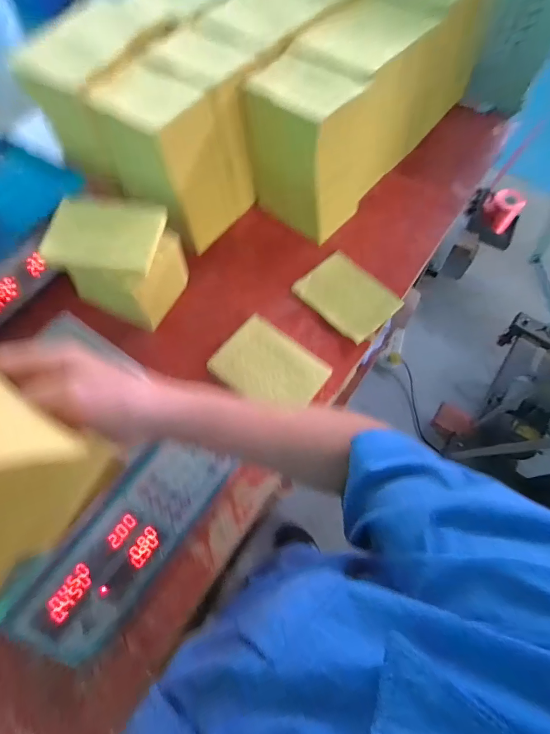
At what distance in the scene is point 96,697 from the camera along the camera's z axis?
0.420 metres

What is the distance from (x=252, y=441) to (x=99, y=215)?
0.456 m

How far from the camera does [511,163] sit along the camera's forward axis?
1.498 meters

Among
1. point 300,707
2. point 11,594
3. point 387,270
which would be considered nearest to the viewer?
point 300,707

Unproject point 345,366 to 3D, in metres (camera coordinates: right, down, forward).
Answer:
(0.114, -0.001, 0.584)

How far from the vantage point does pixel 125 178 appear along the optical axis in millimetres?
620

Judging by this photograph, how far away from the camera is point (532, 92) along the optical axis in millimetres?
1266

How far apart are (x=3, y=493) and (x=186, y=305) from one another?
1.282 ft

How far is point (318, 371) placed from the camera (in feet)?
1.854

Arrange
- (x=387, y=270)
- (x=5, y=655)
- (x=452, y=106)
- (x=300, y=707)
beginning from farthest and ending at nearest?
(x=452, y=106) > (x=387, y=270) > (x=5, y=655) > (x=300, y=707)

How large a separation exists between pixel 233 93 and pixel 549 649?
2.310ft

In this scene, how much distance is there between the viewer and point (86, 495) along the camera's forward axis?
1.342 ft

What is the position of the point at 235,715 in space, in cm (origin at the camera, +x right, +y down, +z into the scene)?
(-2.4, 21.3, 22.2)

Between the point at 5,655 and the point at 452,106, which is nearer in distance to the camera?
the point at 5,655

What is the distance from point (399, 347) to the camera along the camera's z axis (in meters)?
1.514

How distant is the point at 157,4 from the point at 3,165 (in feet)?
1.248

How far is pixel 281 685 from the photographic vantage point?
0.709 feet

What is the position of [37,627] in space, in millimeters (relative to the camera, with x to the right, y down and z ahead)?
(-256, 281, 391)

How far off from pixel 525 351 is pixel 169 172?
1409 mm

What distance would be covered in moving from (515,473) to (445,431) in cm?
25.5

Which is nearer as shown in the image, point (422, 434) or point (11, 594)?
point (11, 594)

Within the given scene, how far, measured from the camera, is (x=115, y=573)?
42.9 centimetres

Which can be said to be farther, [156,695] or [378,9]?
[378,9]
